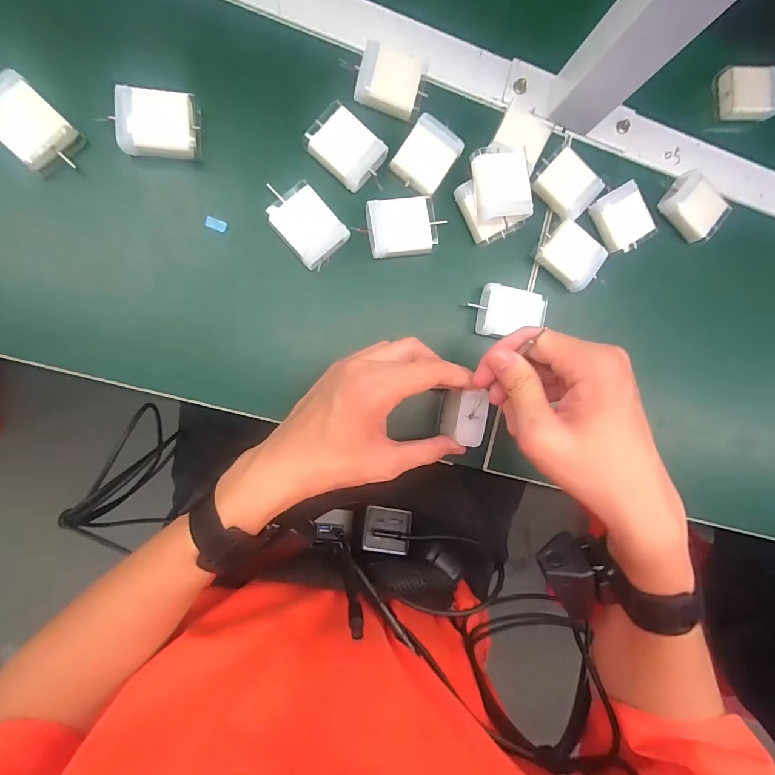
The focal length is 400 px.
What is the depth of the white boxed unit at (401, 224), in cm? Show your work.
Opposite edges: (366, 222), (447, 222)
True span ≈ 6.3 cm
Span in pixels = 447 - 366 = 81 px
Distance = focal length · true span / span in pixels = 400 · 6.3 / 81 = 31.1 cm
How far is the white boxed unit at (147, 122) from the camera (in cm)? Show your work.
Opposite edges: (106, 119), (200, 119)
True span ≈ 6.7 cm
Span in pixels = 200 - 106 = 94 px
Distance = focal length · true span / span in pixels = 400 · 6.7 / 94 = 28.5 cm
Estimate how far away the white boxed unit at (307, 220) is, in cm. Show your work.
Opposite edges: (268, 184), (330, 256)
True span ≈ 7.2 cm
Span in pixels = √((330 - 268)² + (256 - 184)²) = 95 px
Distance = focal length · true span / span in pixels = 400 · 7.2 / 95 = 30.3 cm
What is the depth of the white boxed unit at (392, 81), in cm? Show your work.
Opposite edges: (359, 68), (418, 92)
True span ≈ 4.9 cm
Span in pixels = √((418 - 359)² + (92 - 68)²) = 64 px
Distance = focal length · true span / span in pixels = 400 · 4.9 / 64 = 30.6 cm
